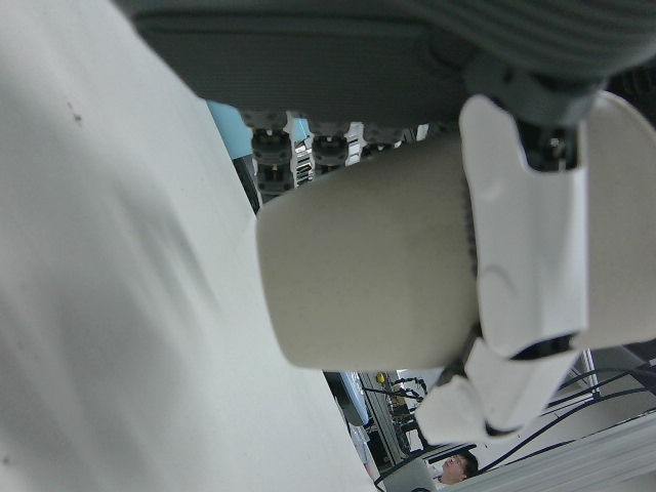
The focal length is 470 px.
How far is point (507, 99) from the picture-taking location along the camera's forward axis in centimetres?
7.0

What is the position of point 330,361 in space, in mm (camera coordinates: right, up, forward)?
(0, -28, 113)

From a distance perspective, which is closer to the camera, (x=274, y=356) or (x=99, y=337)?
(x=99, y=337)

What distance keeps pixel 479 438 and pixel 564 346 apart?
3.3cm

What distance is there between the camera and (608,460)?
2.022ft

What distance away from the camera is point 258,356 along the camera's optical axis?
34.2 cm

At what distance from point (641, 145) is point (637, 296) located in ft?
0.097

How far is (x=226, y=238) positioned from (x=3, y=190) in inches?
9.16

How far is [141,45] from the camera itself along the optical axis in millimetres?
345

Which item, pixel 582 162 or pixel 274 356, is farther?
pixel 274 356

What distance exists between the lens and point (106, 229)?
197mm

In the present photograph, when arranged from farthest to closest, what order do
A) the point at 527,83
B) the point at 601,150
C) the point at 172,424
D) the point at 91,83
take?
the point at 91,83 > the point at 172,424 > the point at 601,150 > the point at 527,83

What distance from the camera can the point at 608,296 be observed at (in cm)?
9.3

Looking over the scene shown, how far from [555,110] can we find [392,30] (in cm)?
2.6

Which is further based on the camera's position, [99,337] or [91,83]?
[91,83]

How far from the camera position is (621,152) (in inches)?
3.57

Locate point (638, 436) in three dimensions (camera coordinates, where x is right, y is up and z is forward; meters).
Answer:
(0.397, -0.248, 0.608)

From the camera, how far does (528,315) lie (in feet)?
0.256

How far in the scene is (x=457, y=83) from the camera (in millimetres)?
81

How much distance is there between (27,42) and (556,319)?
21.5 centimetres

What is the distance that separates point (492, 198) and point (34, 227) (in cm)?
14.3

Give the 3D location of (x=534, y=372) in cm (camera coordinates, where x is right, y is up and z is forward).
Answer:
(3.6, -2.3, 8.3)

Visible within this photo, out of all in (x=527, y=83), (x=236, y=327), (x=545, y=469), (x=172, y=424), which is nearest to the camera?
(x=527, y=83)
